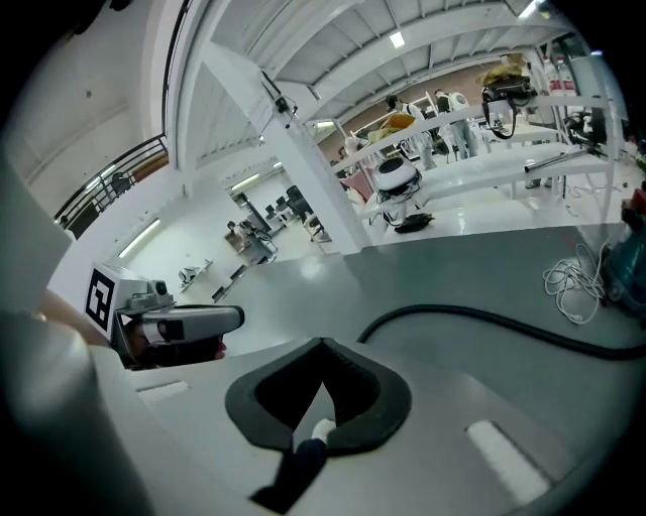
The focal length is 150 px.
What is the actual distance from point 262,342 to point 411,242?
1.418 m

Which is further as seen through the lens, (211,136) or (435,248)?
(211,136)

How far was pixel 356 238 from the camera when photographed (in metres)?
1.290

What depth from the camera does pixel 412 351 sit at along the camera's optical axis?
1.813 feet

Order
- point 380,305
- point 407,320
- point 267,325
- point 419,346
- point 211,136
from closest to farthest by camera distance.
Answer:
1. point 419,346
2. point 407,320
3. point 380,305
4. point 267,325
5. point 211,136

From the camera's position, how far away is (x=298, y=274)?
171.1cm

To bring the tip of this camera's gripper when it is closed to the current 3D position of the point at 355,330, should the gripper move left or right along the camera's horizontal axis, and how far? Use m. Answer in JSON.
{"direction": "right", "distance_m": 0.189}

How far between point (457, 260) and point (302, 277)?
134.8cm

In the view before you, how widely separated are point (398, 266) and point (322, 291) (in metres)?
0.613

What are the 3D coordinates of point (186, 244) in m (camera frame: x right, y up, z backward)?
(-3.297, 0.409, -2.941)

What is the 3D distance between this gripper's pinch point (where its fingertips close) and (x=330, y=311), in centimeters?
95.1

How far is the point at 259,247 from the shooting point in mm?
3685

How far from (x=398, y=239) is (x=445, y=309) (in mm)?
941

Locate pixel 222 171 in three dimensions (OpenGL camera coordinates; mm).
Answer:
(-2784, 2486, -3421)

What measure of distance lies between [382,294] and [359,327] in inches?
9.33

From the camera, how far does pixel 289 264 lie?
6.914ft

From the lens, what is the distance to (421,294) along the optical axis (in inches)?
28.49

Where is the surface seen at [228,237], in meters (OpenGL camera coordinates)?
(-2.504, 0.637, -3.649)

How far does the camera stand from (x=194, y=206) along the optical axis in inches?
120.92

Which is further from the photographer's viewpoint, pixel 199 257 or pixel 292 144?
pixel 199 257

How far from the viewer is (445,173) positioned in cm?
85.1

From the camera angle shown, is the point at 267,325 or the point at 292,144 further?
the point at 267,325

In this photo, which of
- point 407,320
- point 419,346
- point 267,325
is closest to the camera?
point 419,346

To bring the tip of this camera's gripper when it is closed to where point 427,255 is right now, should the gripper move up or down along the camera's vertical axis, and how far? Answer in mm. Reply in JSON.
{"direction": "up", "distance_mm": 91}

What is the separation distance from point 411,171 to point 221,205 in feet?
14.526

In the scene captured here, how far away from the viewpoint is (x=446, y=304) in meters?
0.600

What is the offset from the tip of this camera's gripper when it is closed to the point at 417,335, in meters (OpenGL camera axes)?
(0.435, -0.283, -0.484)
